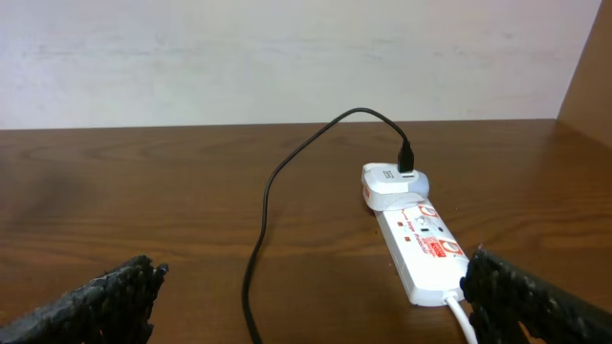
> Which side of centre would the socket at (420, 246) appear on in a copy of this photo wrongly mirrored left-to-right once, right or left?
left
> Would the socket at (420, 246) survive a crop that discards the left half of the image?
yes
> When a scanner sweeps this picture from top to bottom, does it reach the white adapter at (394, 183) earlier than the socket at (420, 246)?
yes
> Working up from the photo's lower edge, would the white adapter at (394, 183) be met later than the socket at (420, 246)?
yes
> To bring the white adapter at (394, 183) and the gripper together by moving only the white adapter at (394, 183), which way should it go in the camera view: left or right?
left
